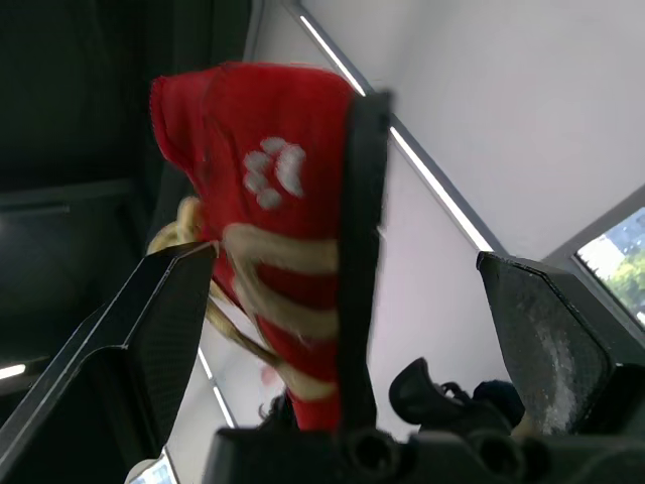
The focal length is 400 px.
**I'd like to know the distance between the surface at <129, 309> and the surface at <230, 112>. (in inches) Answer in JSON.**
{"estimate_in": 2.4}

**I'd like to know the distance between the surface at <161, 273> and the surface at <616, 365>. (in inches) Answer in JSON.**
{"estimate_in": 3.1}

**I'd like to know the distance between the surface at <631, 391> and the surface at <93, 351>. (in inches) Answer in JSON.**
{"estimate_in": 3.3}

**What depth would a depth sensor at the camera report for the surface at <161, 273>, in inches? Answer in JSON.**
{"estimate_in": 3.0}

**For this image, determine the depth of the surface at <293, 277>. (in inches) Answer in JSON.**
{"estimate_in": 4.3}

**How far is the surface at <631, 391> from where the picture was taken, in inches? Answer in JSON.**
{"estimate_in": 2.4}

